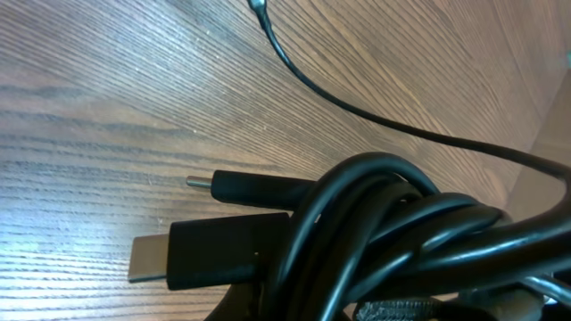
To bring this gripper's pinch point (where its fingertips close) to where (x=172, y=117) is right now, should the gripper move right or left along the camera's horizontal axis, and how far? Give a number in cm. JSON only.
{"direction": "left", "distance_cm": 9.0}

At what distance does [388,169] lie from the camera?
0.284ft

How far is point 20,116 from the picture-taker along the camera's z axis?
0.588ft

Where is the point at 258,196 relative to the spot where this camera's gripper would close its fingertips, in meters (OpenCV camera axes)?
(-0.008, -0.022, 0.003)

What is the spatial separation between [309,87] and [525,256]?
0.834 ft

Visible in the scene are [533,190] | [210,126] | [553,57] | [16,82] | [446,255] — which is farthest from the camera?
[533,190]

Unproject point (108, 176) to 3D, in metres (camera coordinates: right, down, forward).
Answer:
(-0.134, 0.011, 0.216)

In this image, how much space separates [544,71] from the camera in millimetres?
679

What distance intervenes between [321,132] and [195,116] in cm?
14.3

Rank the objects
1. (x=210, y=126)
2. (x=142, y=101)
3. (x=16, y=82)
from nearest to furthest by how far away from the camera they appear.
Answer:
(x=16, y=82) < (x=142, y=101) < (x=210, y=126)

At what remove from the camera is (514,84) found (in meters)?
0.598

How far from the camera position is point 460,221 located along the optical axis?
74 millimetres

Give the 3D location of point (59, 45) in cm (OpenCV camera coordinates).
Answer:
(-14.3, -7.3, 18.0)

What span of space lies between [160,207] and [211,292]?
11.6 centimetres

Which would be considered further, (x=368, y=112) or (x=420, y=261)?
(x=368, y=112)

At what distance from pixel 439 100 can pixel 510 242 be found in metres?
0.438

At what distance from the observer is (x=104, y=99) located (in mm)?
202

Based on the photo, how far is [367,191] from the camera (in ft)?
0.267

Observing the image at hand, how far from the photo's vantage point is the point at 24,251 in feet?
0.655

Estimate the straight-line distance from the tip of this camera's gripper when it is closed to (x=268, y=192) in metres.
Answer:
0.024

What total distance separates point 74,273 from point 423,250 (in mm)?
257

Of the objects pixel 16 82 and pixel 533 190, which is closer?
pixel 16 82

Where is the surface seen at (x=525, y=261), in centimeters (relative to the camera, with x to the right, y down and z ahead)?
(5.6, 2.3, 6.7)

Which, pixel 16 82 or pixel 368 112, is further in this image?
pixel 368 112

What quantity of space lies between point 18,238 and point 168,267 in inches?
7.80

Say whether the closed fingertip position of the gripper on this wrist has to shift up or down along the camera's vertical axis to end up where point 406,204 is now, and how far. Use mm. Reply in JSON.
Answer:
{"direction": "up", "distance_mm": 22}

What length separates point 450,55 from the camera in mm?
432
